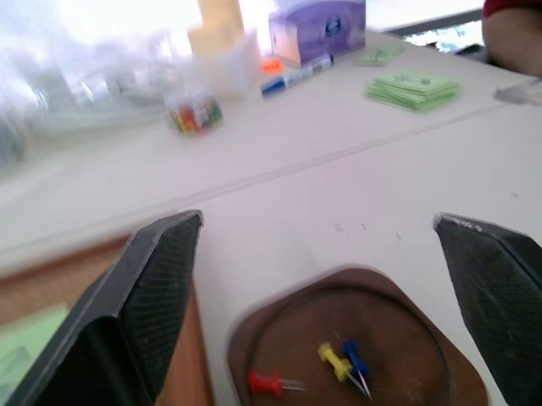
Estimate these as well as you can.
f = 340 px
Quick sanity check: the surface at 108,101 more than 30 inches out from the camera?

No

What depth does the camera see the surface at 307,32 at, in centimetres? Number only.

47.6

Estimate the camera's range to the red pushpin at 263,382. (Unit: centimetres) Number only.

14.8

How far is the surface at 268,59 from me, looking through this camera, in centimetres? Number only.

52.9

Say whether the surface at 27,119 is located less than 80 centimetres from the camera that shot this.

Yes

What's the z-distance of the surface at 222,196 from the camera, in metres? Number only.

0.281

